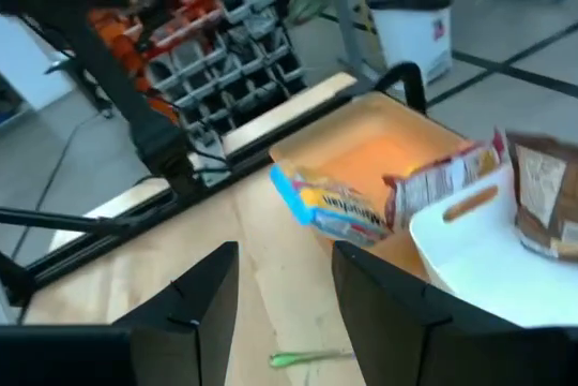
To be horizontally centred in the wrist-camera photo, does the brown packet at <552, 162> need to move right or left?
left

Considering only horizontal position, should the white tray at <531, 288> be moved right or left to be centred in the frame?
left

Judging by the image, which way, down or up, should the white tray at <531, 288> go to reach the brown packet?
up

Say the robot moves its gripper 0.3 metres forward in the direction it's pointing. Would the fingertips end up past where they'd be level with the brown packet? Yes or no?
yes

